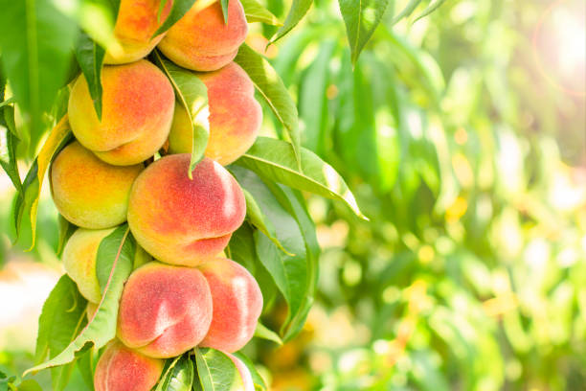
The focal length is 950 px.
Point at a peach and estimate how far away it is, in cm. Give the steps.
Position in the image: (185, 210)
Edges: (128, 218), (245, 202)
Apparent size = sqrt((245 - 128)^2 + (218 - 202)^2) = 118 px
Physical size ≈ 7.5 cm
Distance = focal length * physical size / apparent size = 950 * 7.5 / 118 = 60.4 cm
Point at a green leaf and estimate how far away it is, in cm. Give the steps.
Position in the image: (105, 307)
Edges: (63, 364), (132, 238)
Apparent size = sqrt((132 - 63)^2 + (364 - 238)^2) = 144 px
Physical size ≈ 8.7 cm
Distance = focal length * physical size / apparent size = 950 * 8.7 / 144 = 57.4 cm
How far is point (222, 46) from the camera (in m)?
0.60
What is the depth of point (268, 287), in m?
0.76
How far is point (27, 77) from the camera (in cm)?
44.2
